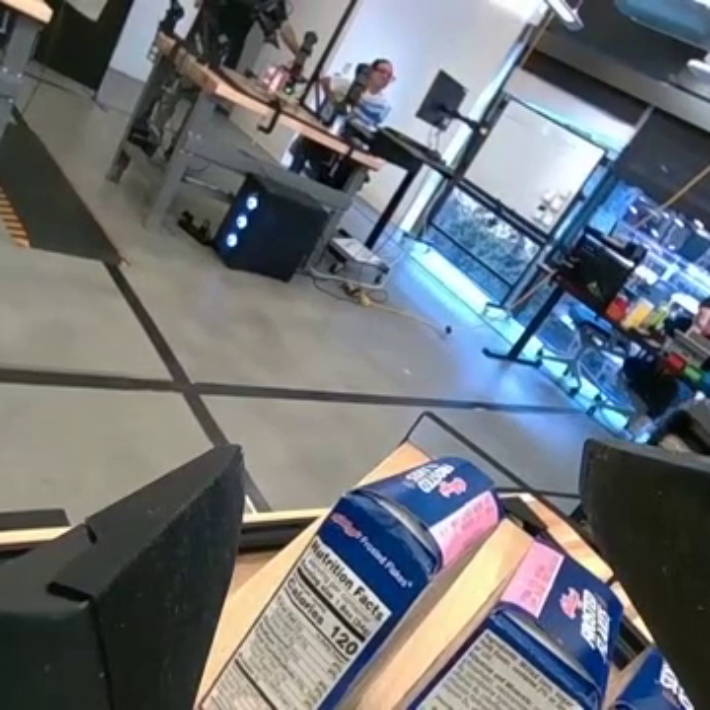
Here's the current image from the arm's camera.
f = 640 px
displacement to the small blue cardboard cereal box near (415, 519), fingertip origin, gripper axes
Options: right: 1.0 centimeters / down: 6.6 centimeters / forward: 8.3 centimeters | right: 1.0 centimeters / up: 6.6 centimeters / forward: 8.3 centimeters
right: 1.0 centimeters / down: 6.6 centimeters / forward: 8.3 centimeters
